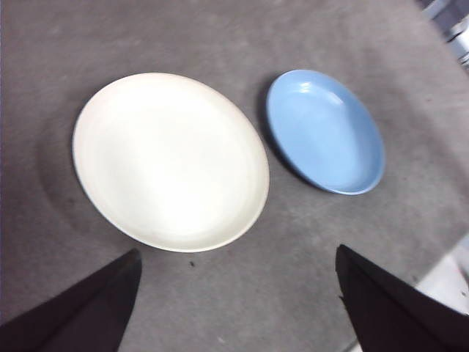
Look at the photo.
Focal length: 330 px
Input: How big is the sideways gap from the hand to the blue plate at (325, 131), and which way? No need to be exact.
Output: 13 cm to the right or so.
Input: Along the gripper's forward direction, how far do the fingertips have left to the white plate at (170, 159)? No need to be exact.
Output: Roughly 24 cm.
Input: Is the arm lined up on the white plate at (170, 159), give or take 4 cm? (yes/no)
Output: No
Input: How much does the wrist need to advance for the fingertips to be even with the blue plate at (325, 131)? No need to be exact.
Output: Approx. 39 cm.
